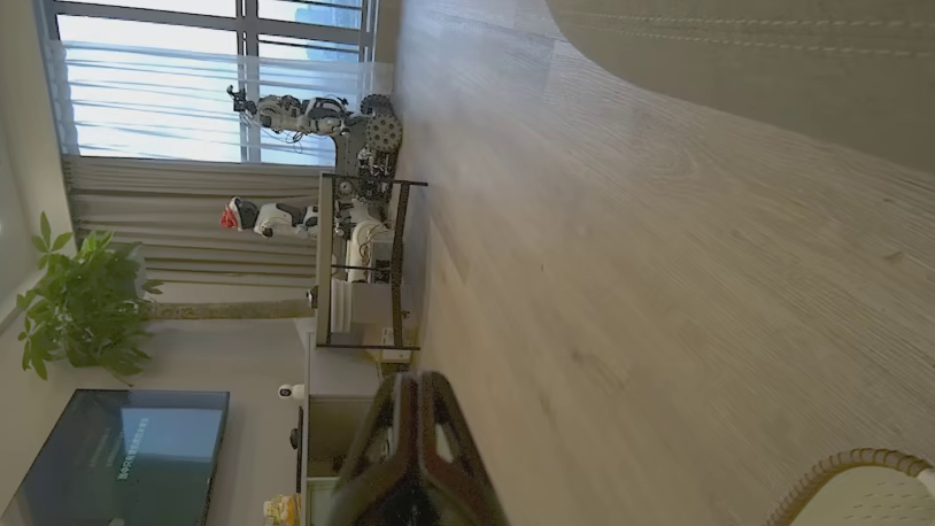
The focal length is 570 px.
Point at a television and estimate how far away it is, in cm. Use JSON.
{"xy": [102, 507], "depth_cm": 235.8}
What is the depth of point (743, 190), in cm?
64.7
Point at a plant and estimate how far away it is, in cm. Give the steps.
Pixel: (85, 310)
Edges: (20, 294), (148, 307)
Size in pixels = √((148 − 20)² + (307 − 294)²) = 129 px
Actual size ≈ 76.4 cm
Distance from the camera = focal length × actual size / size in pixels = 570 × 76.4 / 129 = 337.6 cm
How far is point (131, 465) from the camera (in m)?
2.537
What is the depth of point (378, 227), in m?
3.189
